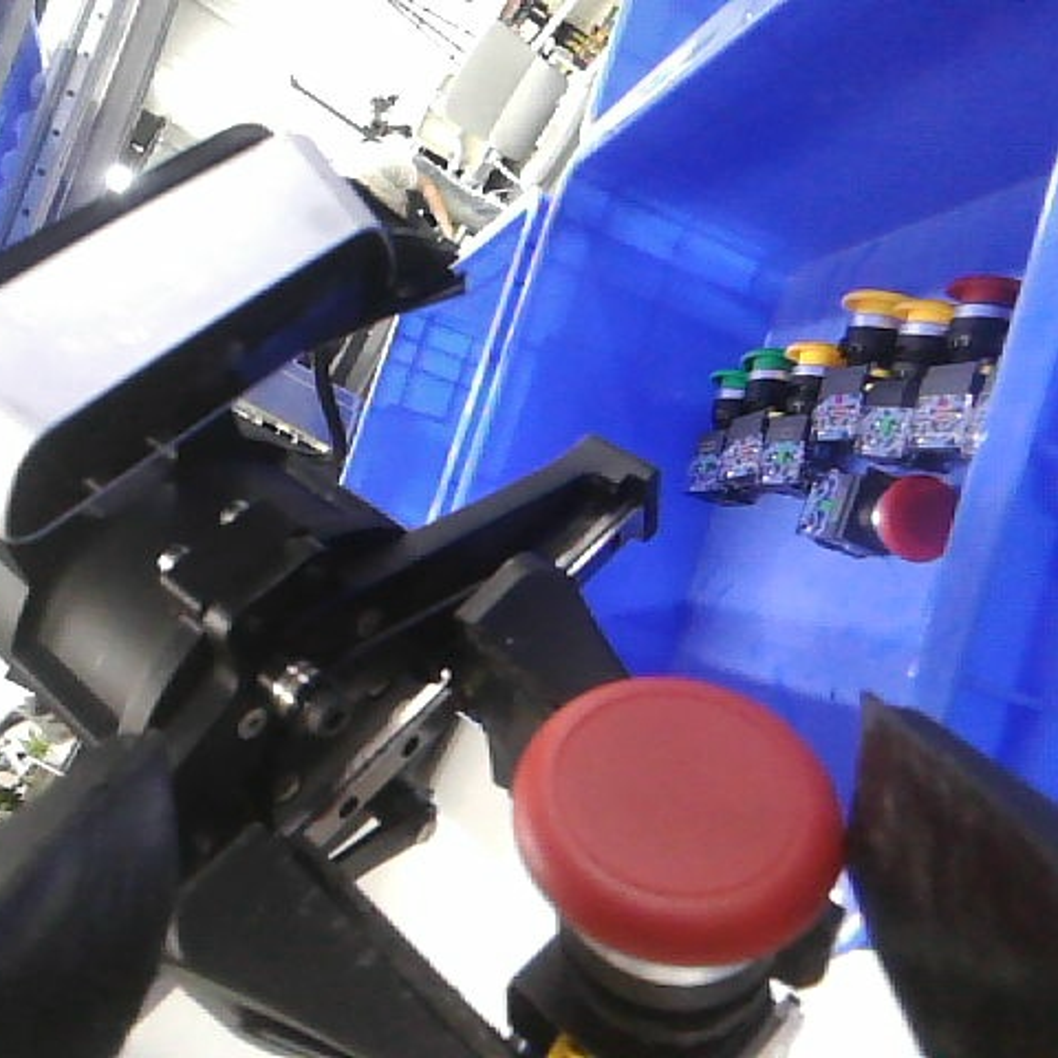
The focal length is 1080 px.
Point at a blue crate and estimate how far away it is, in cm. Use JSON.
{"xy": [821, 148], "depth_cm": 50.8}
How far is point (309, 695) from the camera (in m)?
0.162
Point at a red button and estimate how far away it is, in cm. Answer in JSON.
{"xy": [679, 827], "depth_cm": 11.4}
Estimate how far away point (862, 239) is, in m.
0.582
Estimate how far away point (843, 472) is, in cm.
53.1
